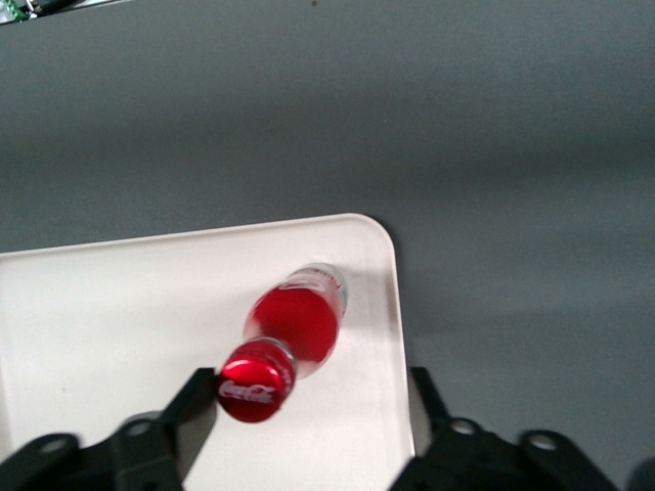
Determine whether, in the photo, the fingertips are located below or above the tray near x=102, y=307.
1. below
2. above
1.
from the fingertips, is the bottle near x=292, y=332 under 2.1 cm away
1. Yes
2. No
2.
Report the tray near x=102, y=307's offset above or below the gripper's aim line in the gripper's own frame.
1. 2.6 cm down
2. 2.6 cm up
1.
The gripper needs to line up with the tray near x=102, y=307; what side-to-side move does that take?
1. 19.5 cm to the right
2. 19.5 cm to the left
2.
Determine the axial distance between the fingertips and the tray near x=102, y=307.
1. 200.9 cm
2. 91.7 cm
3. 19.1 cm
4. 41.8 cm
3.
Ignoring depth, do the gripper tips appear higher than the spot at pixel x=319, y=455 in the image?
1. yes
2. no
1.
